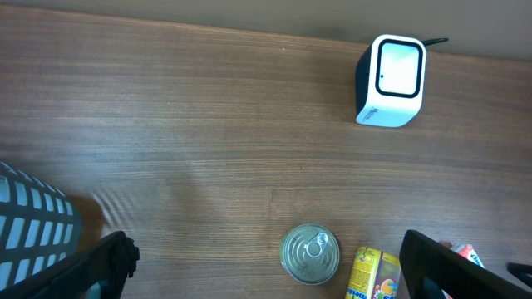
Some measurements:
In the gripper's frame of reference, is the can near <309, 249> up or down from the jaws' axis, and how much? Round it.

Go 20 centimeters down.

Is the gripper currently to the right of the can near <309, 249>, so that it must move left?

No.

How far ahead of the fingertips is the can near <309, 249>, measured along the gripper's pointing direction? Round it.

It's 19 centimeters.

